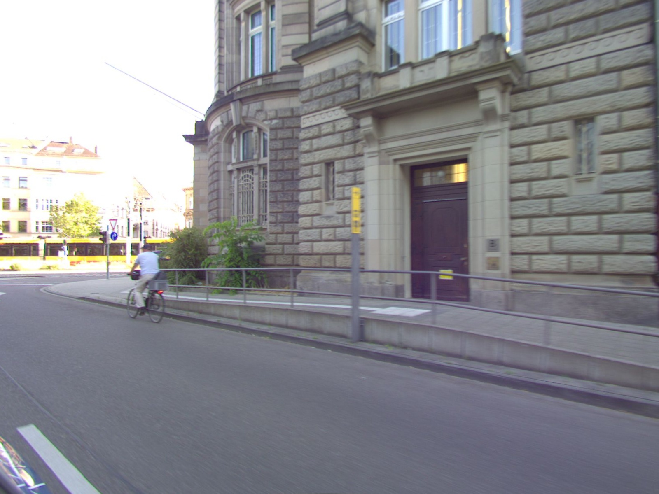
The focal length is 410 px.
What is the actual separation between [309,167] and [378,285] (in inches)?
149

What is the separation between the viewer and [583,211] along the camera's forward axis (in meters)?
7.39

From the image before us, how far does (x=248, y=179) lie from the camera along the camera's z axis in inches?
581

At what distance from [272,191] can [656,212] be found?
10247mm

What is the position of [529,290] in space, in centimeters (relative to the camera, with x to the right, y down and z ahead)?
(381, 80, 784)

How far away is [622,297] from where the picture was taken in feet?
22.7

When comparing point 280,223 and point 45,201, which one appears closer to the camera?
point 280,223

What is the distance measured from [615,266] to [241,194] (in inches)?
457

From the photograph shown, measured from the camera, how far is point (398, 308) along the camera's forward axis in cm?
805

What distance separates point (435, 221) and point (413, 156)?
62.3 inches

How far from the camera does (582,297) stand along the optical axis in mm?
7270

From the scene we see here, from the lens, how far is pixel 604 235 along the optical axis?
23.4 feet

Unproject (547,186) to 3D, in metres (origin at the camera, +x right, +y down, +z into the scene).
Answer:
(4.06, -1.09, 7.65)

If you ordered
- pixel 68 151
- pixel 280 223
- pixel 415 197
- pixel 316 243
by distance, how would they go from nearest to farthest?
pixel 415 197, pixel 316 243, pixel 280 223, pixel 68 151

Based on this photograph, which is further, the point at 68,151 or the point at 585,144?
the point at 68,151

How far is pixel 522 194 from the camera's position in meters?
7.91

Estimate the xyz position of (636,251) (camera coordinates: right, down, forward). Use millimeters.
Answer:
(5160, 70, 6919)

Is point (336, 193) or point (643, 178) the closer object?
point (643, 178)

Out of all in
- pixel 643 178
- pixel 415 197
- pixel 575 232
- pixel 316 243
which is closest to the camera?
pixel 643 178

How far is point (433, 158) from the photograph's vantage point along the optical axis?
30.1 feet

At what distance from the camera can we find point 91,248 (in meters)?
49.5

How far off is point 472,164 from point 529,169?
1.65 meters

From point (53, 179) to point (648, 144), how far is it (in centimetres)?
7668
